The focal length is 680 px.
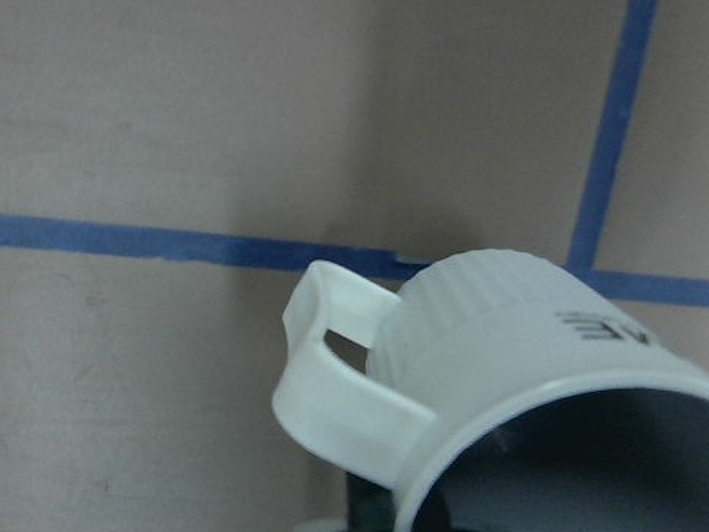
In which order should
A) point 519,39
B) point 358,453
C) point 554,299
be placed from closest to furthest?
point 358,453 < point 554,299 < point 519,39

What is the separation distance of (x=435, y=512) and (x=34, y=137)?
0.484 feet

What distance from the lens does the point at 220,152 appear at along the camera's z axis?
0.656 ft

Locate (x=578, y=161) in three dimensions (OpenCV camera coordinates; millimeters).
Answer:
(71, -33, 218)

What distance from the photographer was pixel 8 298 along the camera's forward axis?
0.665 feet

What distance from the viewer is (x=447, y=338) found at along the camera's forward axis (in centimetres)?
16.4

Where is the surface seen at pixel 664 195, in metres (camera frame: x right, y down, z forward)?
(0.101, -0.023, 0.226)

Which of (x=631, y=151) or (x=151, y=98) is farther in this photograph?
(x=631, y=151)

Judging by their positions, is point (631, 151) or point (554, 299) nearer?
point (554, 299)

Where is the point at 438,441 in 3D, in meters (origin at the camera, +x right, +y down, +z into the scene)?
(0.017, 0.035, 0.137)

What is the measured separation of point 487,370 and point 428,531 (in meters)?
0.04

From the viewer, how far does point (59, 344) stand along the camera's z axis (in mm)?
209

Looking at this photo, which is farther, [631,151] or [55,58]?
[631,151]

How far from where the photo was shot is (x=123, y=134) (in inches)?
7.65

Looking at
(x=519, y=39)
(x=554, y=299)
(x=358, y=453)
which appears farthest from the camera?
(x=519, y=39)

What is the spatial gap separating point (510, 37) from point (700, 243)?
0.317 ft

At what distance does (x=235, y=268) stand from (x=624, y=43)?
13.8cm

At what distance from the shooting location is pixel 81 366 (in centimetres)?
21.2

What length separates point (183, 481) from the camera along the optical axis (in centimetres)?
22.9

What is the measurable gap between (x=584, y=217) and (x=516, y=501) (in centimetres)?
9.1

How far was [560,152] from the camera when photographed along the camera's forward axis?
0.22 meters

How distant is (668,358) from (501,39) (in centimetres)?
10.4

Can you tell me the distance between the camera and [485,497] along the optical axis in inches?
8.20
